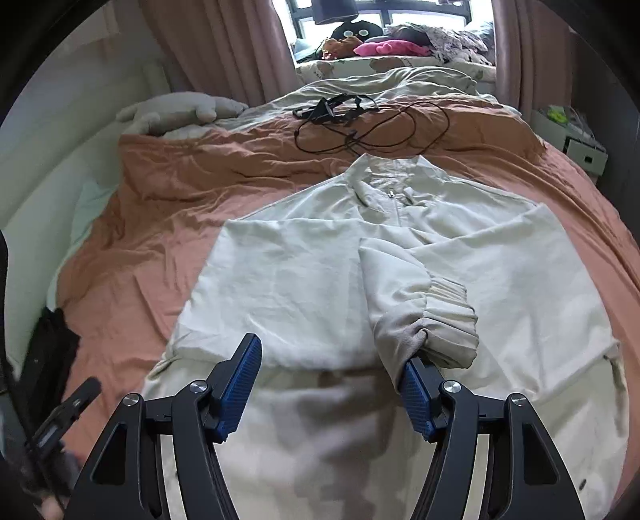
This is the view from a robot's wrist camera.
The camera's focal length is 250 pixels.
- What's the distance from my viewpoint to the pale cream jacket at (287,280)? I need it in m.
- 0.345 m.
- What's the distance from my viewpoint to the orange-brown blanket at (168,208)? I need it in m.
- 0.613 m.
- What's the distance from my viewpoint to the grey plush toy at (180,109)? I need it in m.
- 0.698 m.
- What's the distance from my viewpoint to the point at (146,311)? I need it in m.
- 0.379 m.
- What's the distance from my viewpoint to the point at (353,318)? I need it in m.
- 0.282 m.
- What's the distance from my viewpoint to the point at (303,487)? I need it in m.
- 0.172 m.
